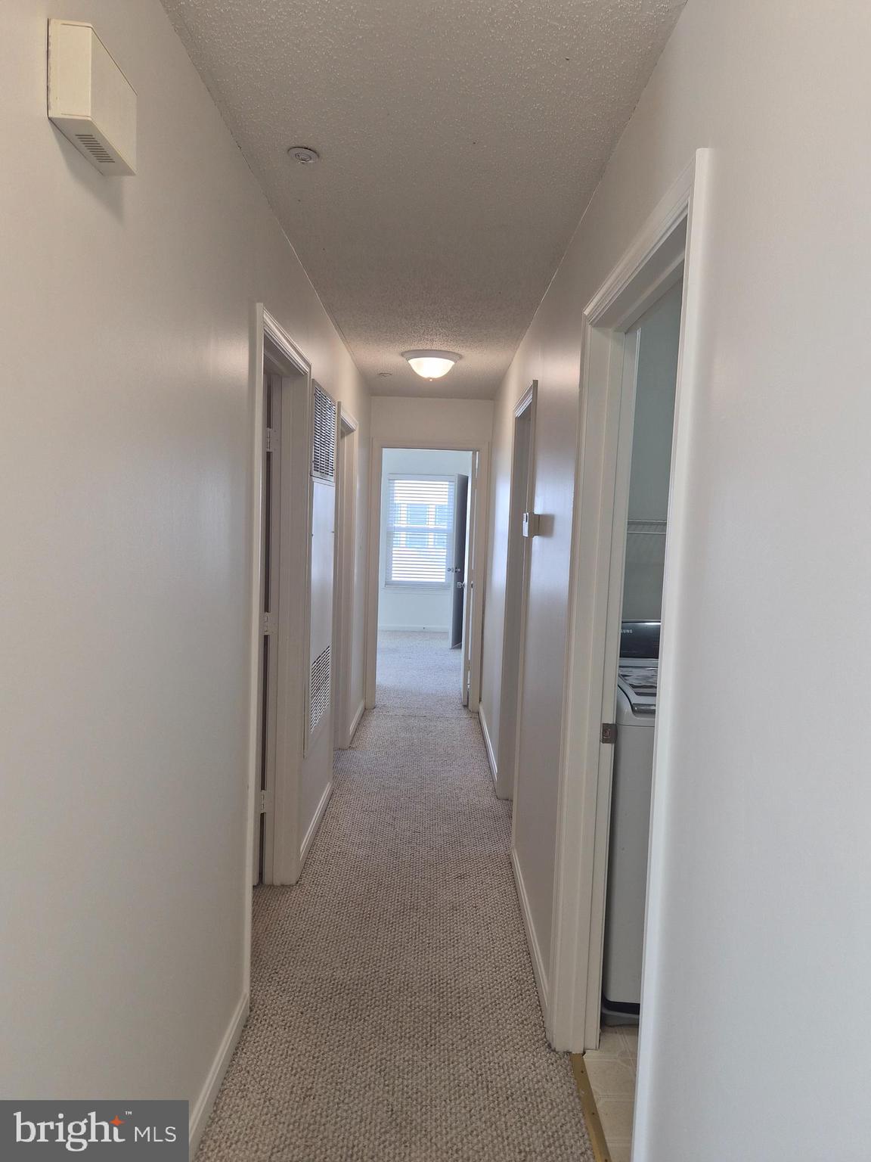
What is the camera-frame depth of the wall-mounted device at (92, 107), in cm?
110.0
